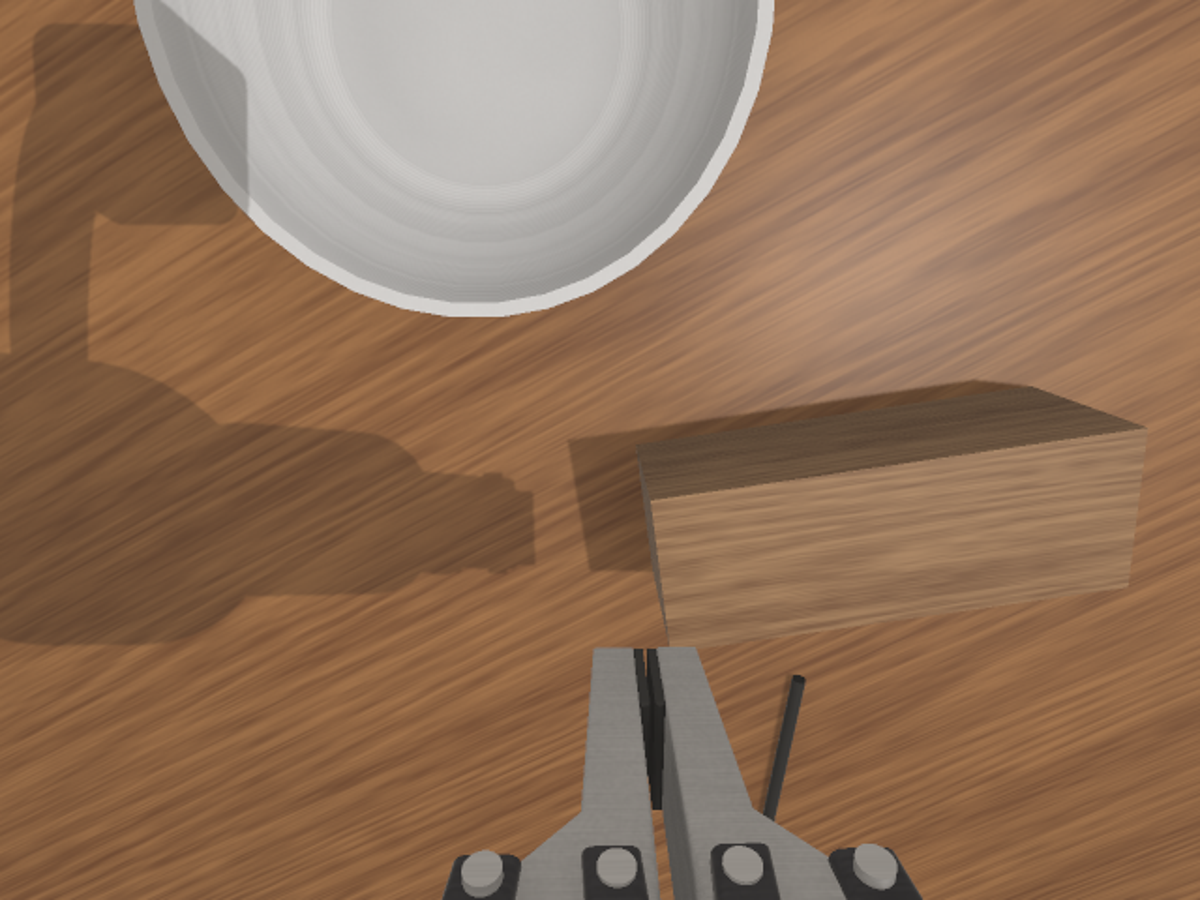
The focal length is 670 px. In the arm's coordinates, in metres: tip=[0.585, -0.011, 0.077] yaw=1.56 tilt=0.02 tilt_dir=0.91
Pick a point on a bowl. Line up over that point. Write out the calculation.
Bowl: at (464, 132)
Where the gripper would land: (620, 533)
Gap right in the picture ~ -0.036 m
Gap up in the picture ~ 0.102 m
Picture right, in the arm's axes = (cos(yaw), sin(yaw)) = (cos(1.56), sin(1.56)) = (0.011, 1.000)
Picture up, in the arm's axes = (-sin(yaw), cos(yaw)) = (-1.000, 0.011)
Move = gap right * picture right + gap up * picture up = -0.036 * (0.011, 1.000) + 0.102 * (-1.000, 0.011) = (-0.102, -0.035) m
Target = tip + move = (0.585, -0.011) + (-0.102, -0.035) = (0.483, -0.046) m
Distance to move = sqrt((-0.102)**2 + (-0.035)**2) = 0.108 m
Lined up before moving (within 0.02 m)? 0.108 >= 0.02, so no
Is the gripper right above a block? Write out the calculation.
Block: at (889, 514)
Where the gripper would land: (620, 533)
Gap right in the picture ~ 0.057 m
Gap up in the picture ~ 0.022 m
Picture right, in the arm's axes = (cos(yaw), sin(yaw)) = (cos(1.56), sin(1.56)) = (0.011, 1.000)
Picture up, in the arm's axes = (-sin(yaw), cos(yaw)) = (-1.000, 0.011)
Move = gap right * picture right + gap up * picture up = 0.057 * (0.011, 1.000) + 0.022 * (-1.000, 0.011) = (-0.021, 0.057) m
Target = tip + move = (0.585, -0.011) + (-0.021, 0.057) = (0.564, 0.046) m
Distance to move = sqrt((-0.021)**2 + 0.057**2) = 0.061 m
Lined up (within 0.02 m)? 0.061 >= 0.02, so no
